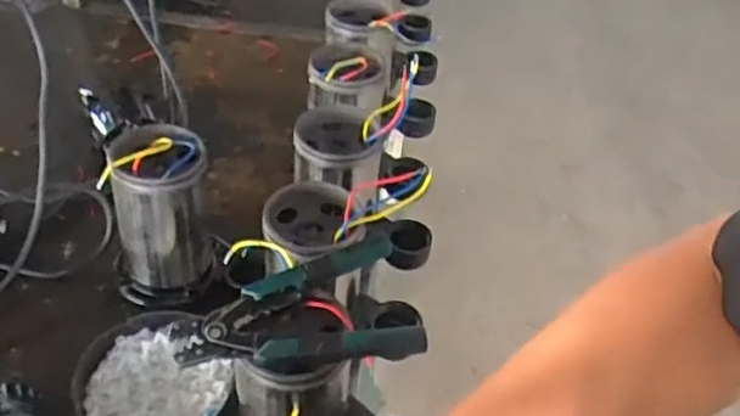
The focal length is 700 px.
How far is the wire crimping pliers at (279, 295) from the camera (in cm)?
52.0
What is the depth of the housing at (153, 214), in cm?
72.3
